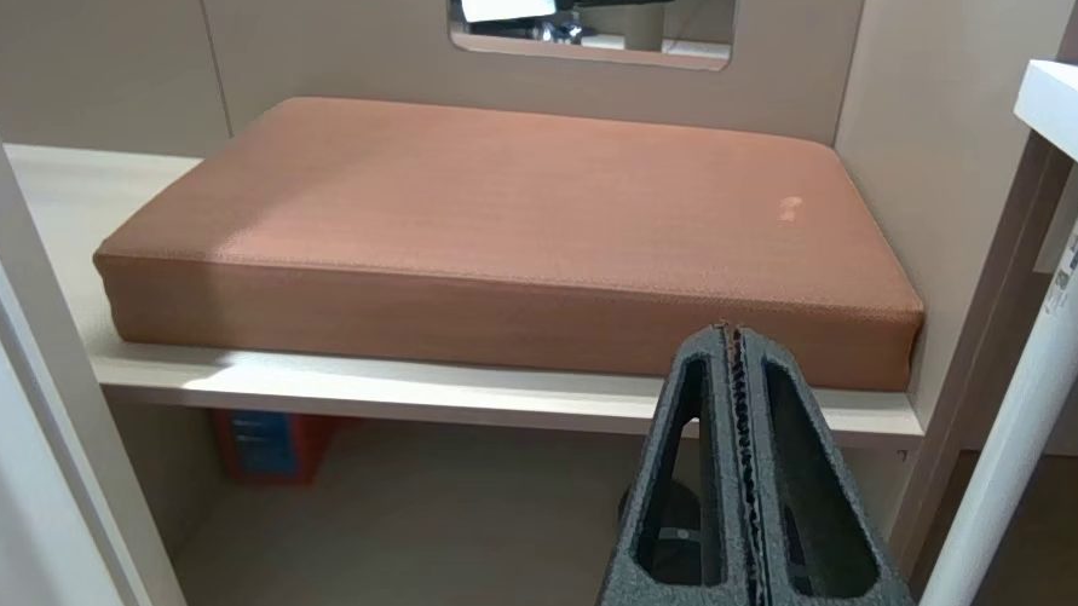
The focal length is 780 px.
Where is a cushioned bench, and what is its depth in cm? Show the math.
Pixel: (507, 215)
Opposite edges: (135, 213), (900, 264)
Apparent size = sqrt((900 - 135)^2 + (264 - 213)^2) = 767 px
Physical size ≈ 65.6 cm
Depth = focal length * physical size / apparent size = 780 * 65.6 / 767 = 66.7 cm
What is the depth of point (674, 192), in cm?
77.5
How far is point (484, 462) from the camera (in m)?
1.06
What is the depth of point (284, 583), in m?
0.88
